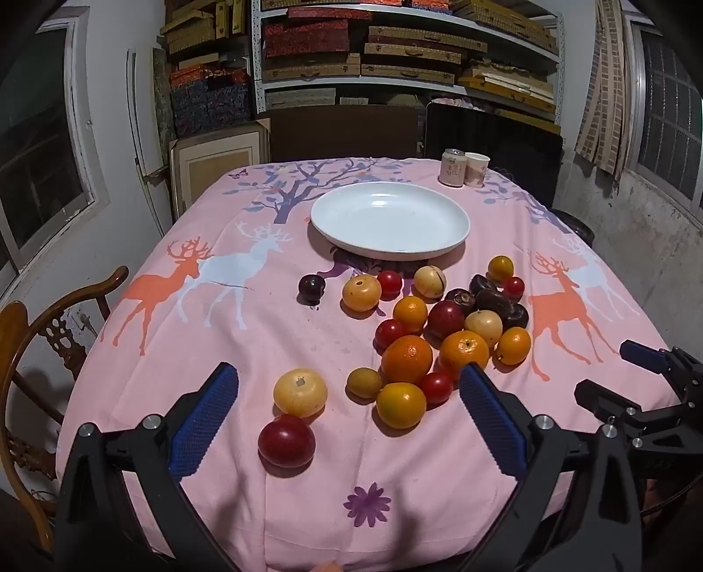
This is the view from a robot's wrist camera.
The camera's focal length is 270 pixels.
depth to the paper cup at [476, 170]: 0.598 m
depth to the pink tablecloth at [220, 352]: 0.245 m
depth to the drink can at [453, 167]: 0.589 m
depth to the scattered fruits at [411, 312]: 0.262 m
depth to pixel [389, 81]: 1.156 m
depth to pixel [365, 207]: 0.486 m
